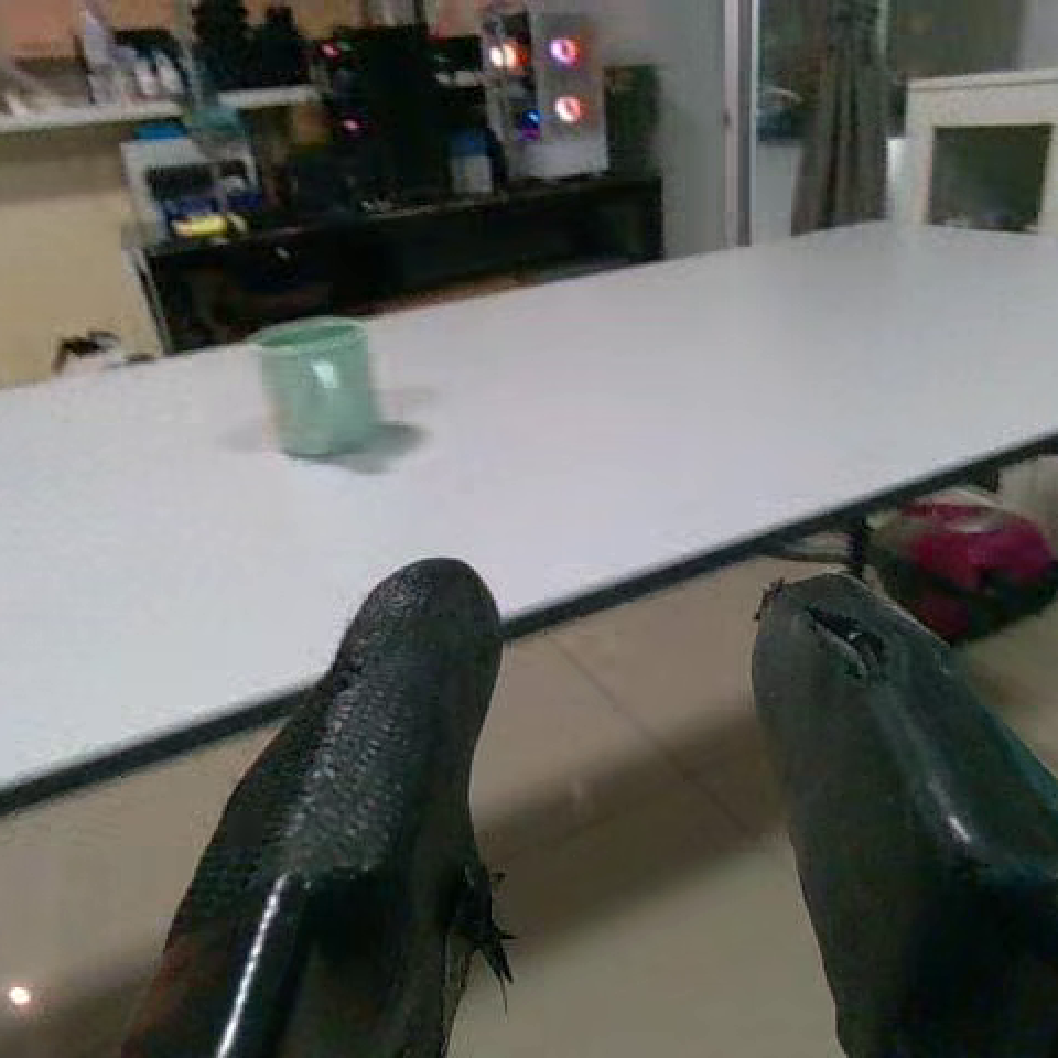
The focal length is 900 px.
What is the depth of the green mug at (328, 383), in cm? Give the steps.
Actual size: about 7.3 cm
Endpoints: (267, 398), (368, 375)
Size in pixels = sqrt((368 - 267)^2 + (398 - 375)^2) = 104 px
Depth = focal length * actual size / size in pixels = 900 * 7.3 / 104 = 63.2 cm
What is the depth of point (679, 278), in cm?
102.9
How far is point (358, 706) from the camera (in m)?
0.069
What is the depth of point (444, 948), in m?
0.071
